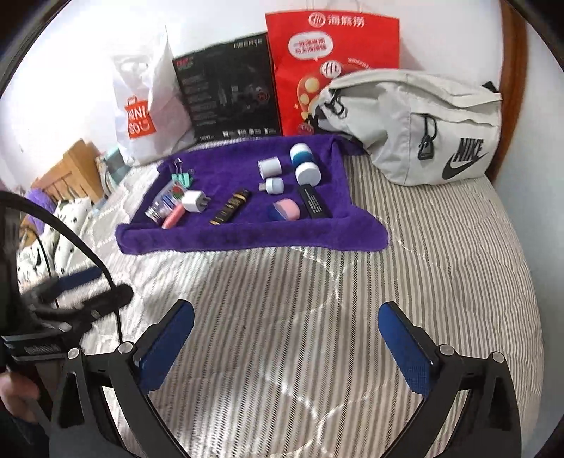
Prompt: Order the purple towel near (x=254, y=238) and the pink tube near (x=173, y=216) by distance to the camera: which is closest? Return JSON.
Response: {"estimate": "purple towel"}

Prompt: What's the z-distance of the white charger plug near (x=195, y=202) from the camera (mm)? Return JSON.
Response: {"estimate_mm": 295}

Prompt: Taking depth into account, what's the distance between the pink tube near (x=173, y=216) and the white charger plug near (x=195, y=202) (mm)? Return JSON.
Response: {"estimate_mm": 41}

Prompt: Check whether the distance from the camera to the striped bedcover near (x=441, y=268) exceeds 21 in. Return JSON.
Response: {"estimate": false}

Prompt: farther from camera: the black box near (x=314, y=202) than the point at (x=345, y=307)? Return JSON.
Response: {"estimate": true}

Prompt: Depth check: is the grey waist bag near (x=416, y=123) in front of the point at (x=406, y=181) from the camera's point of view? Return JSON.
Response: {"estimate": true}

